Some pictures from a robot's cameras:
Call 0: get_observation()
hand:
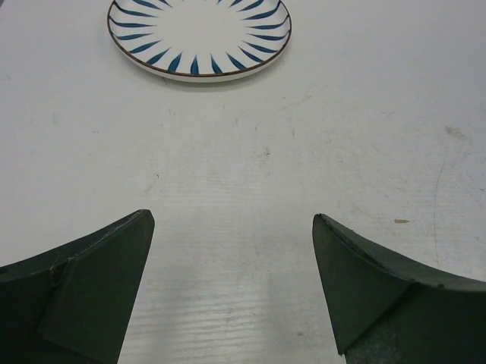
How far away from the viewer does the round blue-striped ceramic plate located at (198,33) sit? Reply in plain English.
The round blue-striped ceramic plate located at (198,33) sits 340 millimeters from the camera.
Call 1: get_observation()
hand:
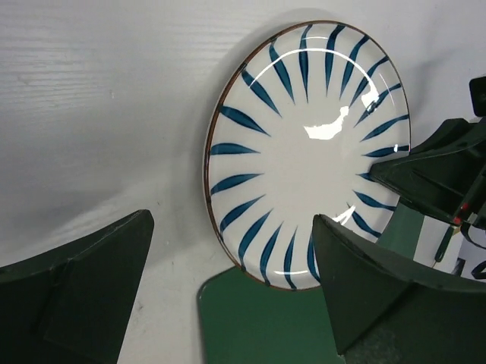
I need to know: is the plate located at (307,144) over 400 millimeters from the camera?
no
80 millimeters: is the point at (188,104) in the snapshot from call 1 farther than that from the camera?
yes
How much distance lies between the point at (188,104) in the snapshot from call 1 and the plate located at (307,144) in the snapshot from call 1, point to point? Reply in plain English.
Measured in 3D, the distance from the point at (188,104) in the snapshot from call 1 to the plate located at (307,144) in the snapshot from call 1 is 101 millimeters.
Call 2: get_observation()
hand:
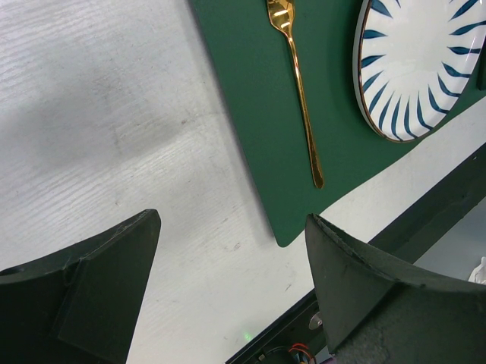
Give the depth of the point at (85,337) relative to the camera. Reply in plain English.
Relative to the camera, the point at (85,337) sits at a depth of 82 millimeters.
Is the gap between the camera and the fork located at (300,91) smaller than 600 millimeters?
yes
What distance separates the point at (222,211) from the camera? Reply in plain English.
The estimated depth of the point at (222,211) from the camera is 260 millimeters.
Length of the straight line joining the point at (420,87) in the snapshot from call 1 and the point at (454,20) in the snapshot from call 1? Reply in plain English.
As the crow flies, the point at (420,87) in the snapshot from call 1 to the point at (454,20) in the snapshot from call 1 is 94 millimeters.
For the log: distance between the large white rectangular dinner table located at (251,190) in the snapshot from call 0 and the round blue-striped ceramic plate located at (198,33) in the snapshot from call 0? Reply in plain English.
The distance from the large white rectangular dinner table located at (251,190) in the snapshot from call 0 to the round blue-striped ceramic plate located at (198,33) in the snapshot from call 0 is 210 millimeters.
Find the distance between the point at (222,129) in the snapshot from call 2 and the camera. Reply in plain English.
The point at (222,129) in the snapshot from call 2 has a depth from the camera of 232 millimeters.
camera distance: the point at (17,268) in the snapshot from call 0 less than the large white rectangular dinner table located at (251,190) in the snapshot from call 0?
yes
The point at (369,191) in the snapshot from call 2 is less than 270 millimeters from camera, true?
no
